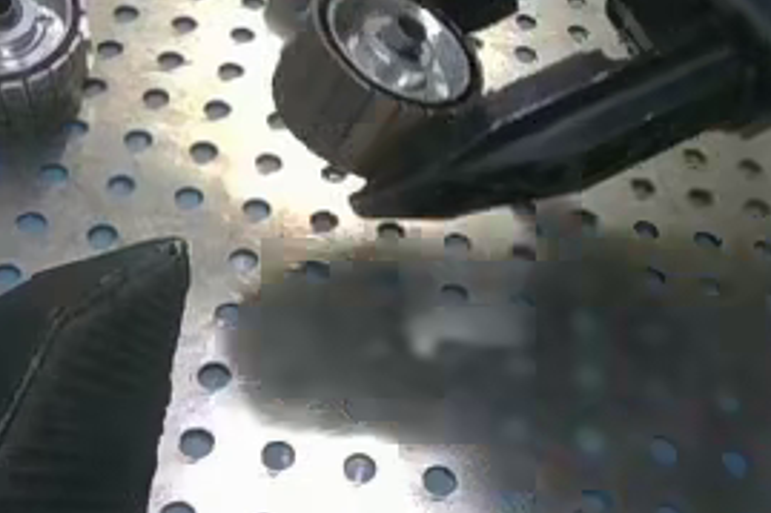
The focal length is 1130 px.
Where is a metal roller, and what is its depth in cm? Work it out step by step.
Pixel: (376, 67)
Edges: (283, 121), (438, 16)
Apparent size = √((438 − 283)² + (121 − 16)²) = 187 px
Real size ≈ 3.9 cm
Distance from the camera = focal length × real size / apparent size = 1130 × 3.9 / 187 = 23.6 cm
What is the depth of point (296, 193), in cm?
25.8
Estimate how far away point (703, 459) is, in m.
0.225
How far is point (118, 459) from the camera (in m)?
0.085
